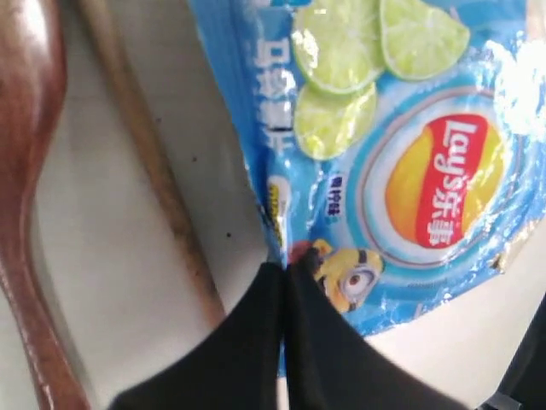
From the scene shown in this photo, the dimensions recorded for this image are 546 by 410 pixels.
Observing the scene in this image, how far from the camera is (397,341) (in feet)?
0.849

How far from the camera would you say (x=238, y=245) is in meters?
0.151

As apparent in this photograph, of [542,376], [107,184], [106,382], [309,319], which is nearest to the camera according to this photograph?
[309,319]

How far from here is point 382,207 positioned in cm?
12.4

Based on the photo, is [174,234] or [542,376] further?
[542,376]

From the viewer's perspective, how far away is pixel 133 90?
107 millimetres

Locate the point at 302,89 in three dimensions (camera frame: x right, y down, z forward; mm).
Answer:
(7, -23, 100)

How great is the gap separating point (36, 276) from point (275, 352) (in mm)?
66

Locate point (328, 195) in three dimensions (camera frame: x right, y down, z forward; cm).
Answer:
(1.5, 0.2, 11.6)

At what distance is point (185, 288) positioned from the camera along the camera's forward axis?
144 mm

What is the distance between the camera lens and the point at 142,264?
13.0cm

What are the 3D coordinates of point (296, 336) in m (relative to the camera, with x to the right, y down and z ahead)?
(0.005, 0.030, 0.084)

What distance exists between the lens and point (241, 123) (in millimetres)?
103

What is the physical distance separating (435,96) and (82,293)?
11.3cm

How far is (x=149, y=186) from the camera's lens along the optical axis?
12.0 centimetres

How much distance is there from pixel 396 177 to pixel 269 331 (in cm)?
6.2

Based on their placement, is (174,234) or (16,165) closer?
(16,165)

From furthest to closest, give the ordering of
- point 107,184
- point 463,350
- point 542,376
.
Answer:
1. point 542,376
2. point 463,350
3. point 107,184

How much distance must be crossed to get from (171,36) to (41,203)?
0.173ft

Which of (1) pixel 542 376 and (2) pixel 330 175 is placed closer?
(2) pixel 330 175

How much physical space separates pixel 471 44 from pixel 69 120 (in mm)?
106

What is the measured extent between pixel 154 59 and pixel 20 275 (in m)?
0.064

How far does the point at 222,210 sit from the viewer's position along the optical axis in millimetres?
140
